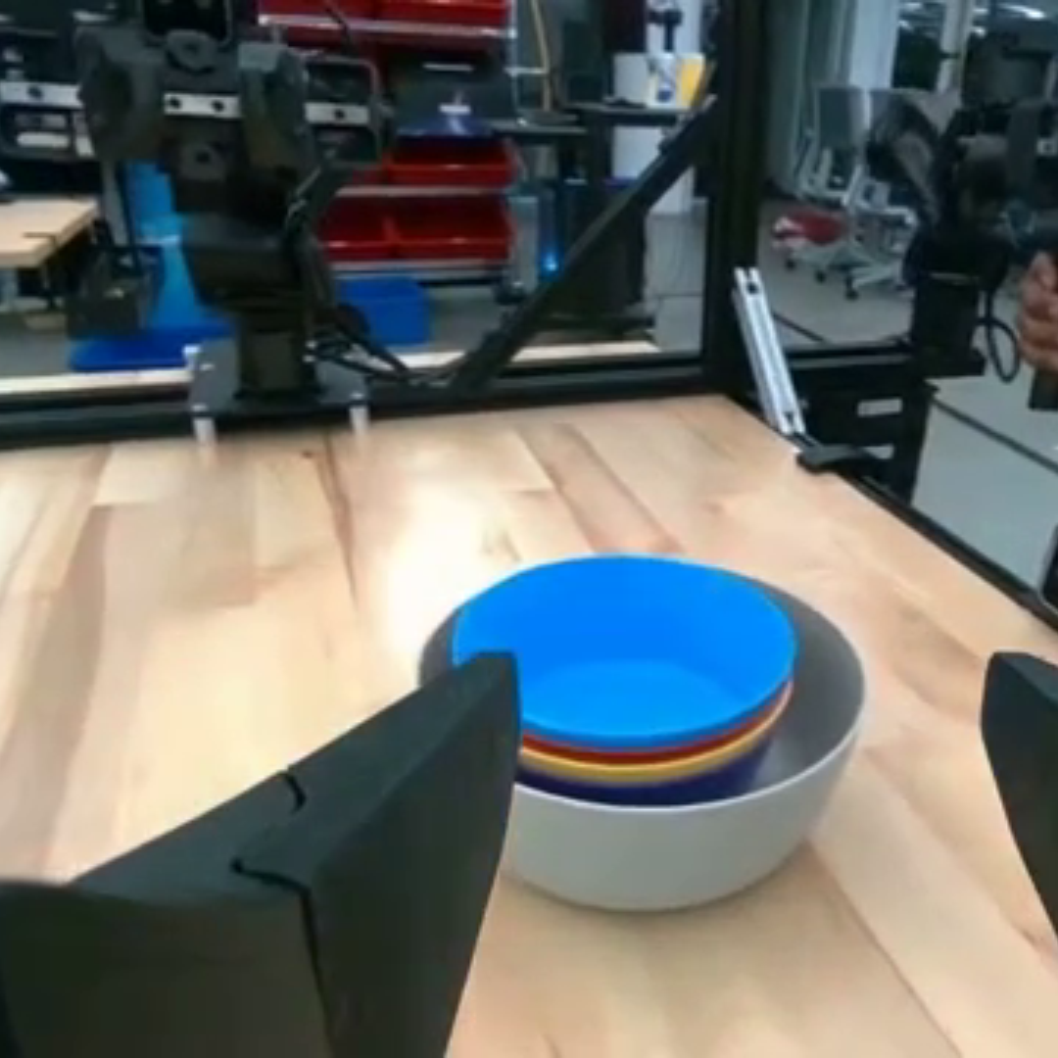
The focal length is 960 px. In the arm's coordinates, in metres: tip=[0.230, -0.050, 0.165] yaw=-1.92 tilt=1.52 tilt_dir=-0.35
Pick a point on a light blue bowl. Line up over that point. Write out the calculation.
Light blue bowl: pixel (618, 653)
Going straight down, the gripper lands: below the image
Gap right in the image ~ -0.030 m
Gap up in the image ~ 0.235 m
Image right, in the arm's axes = (cos(yaw), sin(yaw)) = (cos(-1.92), sin(-1.92)) = (-0.342, -0.940)
Image up, in the arm's axes = (-sin(yaw), cos(yaw)) = (0.940, -0.342)
Move = gap right * image right + gap up * image up = -0.030 * (-0.342, -0.940) + 0.235 * (0.940, -0.342) = (0.231, -0.052) m
New position = tip + move = (0.230, -0.050) + (0.231, -0.052) = (0.461, -0.102) m
Length of the move = sqrt(0.231**2 + (-0.052)**2) = 0.237 m
Lined up to begin with (within 0.02 m)? 0.237 >= 0.02, so no
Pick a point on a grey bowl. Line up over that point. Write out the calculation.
Grey bowl: pixel (709, 839)
Going straight down, the gripper lands: below the image
Gap right in the image ~ 0.004 m
Gap up in the image ~ 0.132 m
Image right, in the arm's axes = (cos(yaw), sin(yaw)) = (cos(-1.92), sin(-1.92)) = (-0.342, -0.940)
Image up, in the arm's axes = (-sin(yaw), cos(yaw)) = (0.940, -0.342)
Move = gap right * image right + gap up * image up = 0.004 * (-0.342, -0.940) + 0.132 * (0.940, -0.342) = (0.123, -0.049) m
New position = tip + move = (0.230, -0.050) + (0.123, -0.049) = (0.353, -0.099) m
Length of the move = sqrt(0.123**2 + (-0.049)**2) = 0.132 m
Lined up to begin with (within 0.02 m)? 0.132 >= 0.02, so no
